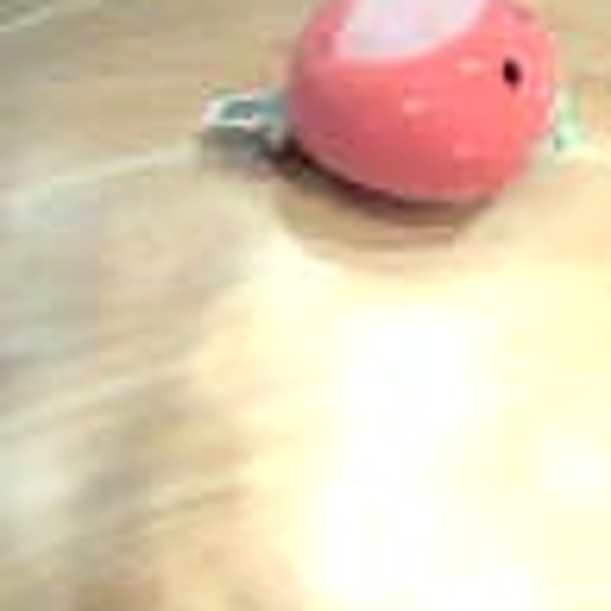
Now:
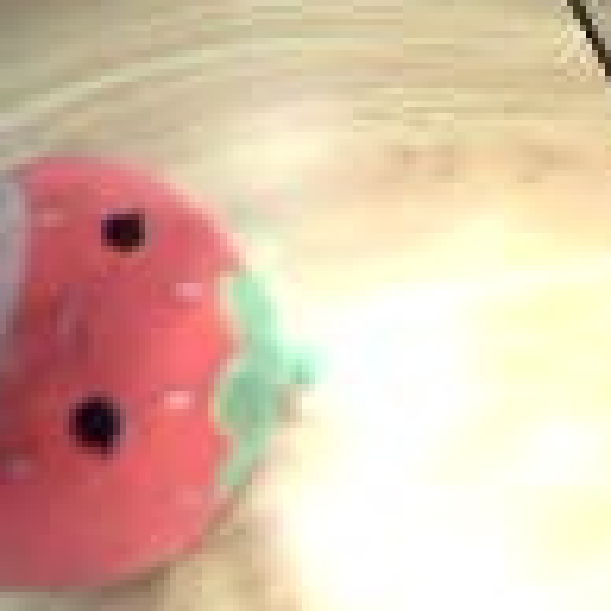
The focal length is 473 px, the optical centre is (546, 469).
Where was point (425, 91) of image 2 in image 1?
[597, 45]
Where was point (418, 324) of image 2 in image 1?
[601, 166]
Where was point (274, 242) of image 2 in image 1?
hidden
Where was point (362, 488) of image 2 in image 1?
[566, 242]
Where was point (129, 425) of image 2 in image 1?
[526, 86]
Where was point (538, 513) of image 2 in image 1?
out of view
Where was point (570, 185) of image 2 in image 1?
out of view
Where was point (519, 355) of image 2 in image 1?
out of view
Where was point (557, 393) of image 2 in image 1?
out of view
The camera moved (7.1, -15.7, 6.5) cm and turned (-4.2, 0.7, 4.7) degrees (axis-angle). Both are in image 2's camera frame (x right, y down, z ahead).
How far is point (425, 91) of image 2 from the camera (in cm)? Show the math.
In image 1: (597, 45)
Lens distortion: too large to triangulate
Estimated depth ≈ 19.8 cm
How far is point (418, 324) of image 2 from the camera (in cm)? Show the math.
In image 1: (601, 166)
Lens distortion: too large to triangulate
Estimated depth ≈ 19.6 cm
